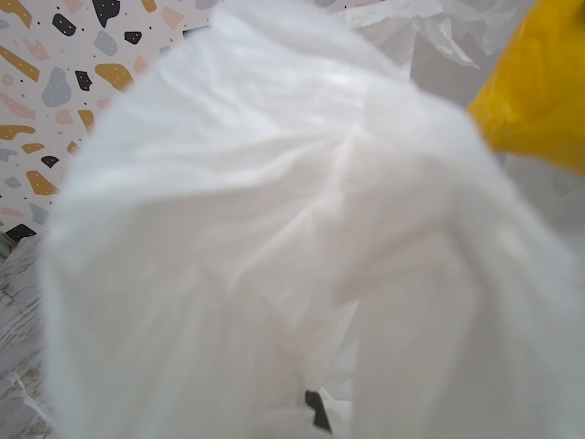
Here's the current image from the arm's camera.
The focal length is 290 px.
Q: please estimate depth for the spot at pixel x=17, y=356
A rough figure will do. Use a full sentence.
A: Measured from the camera, the spot at pixel x=17, y=356 is 14 inches away.
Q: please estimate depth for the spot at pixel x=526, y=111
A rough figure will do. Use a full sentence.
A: Measured from the camera, the spot at pixel x=526, y=111 is 3 inches away.
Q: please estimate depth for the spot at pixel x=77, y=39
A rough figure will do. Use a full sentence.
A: Measured from the camera, the spot at pixel x=77, y=39 is 20 inches away.
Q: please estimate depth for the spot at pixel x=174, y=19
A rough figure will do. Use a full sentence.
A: Measured from the camera, the spot at pixel x=174, y=19 is 21 inches away.
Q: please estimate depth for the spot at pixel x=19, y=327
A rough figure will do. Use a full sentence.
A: Measured from the camera, the spot at pixel x=19, y=327 is 15 inches away.
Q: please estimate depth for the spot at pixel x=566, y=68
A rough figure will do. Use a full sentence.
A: Measured from the camera, the spot at pixel x=566, y=68 is 3 inches away.
